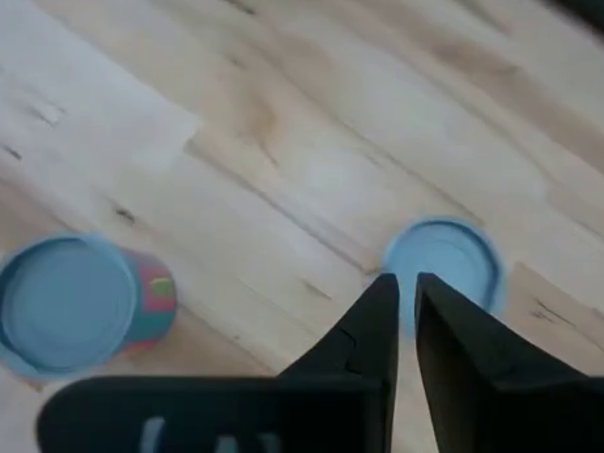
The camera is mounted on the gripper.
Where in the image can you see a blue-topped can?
x=72, y=304
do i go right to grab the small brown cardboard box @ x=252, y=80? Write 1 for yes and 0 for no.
No small brown cardboard box in view, so I can't say.
